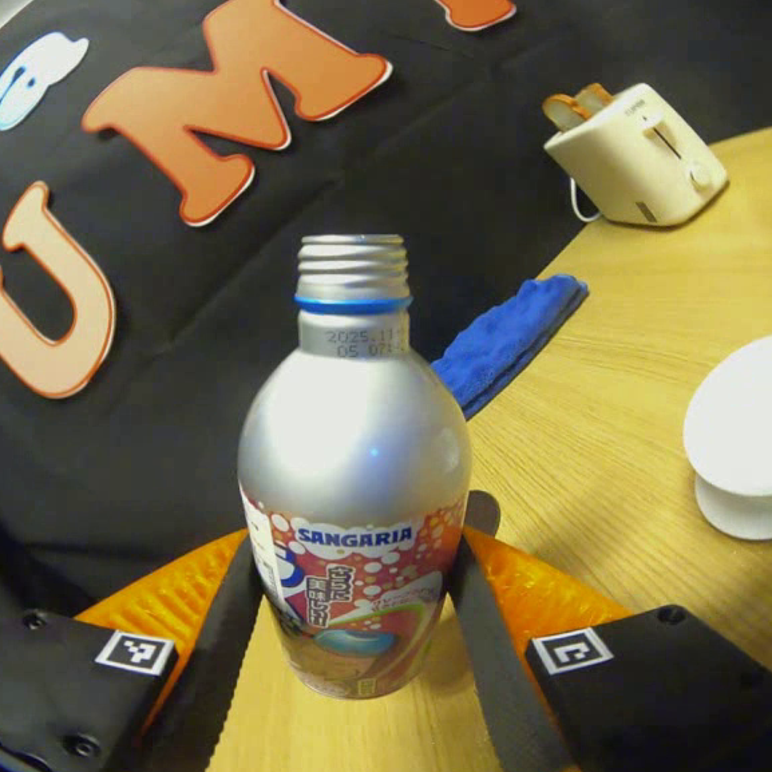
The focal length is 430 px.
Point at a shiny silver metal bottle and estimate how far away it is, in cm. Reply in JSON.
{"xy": [353, 446], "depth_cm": 9.0}
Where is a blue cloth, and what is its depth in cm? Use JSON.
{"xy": [497, 345], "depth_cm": 42.1}
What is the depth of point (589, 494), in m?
0.207
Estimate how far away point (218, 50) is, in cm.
41.4
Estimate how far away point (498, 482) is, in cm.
28.5
